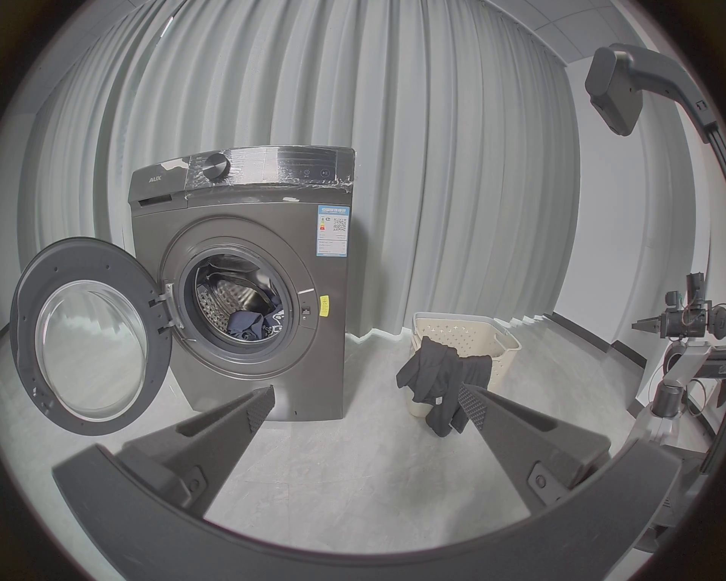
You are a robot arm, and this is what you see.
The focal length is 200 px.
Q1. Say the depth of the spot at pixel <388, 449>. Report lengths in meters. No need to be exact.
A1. 0.55

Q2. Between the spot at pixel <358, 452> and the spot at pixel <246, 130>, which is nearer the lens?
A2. spot at pixel <358, 452>

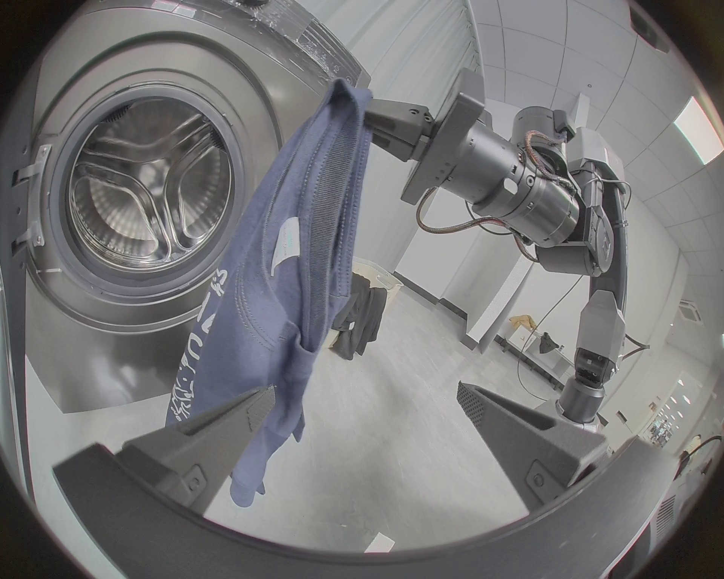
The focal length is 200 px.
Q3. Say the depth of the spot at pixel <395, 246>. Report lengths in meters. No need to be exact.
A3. 2.25

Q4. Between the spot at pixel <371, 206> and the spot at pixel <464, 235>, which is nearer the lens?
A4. spot at pixel <371, 206>

